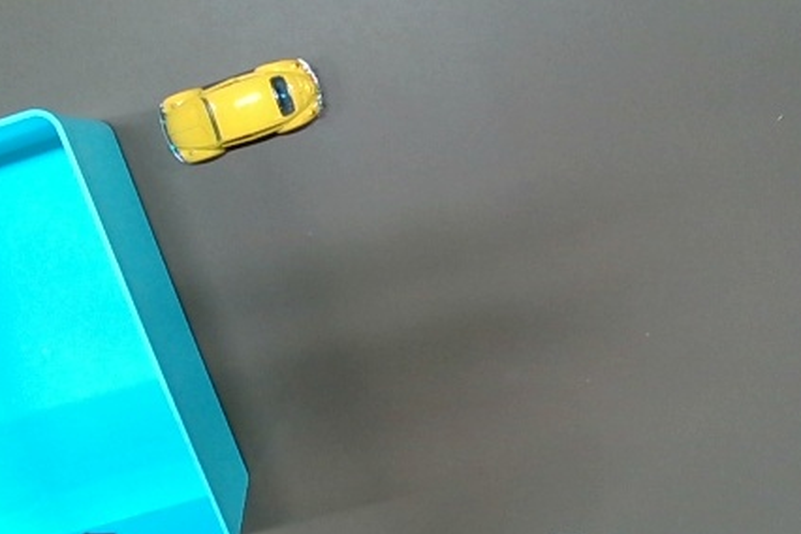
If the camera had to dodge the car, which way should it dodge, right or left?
right
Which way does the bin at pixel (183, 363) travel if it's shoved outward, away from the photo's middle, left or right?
left
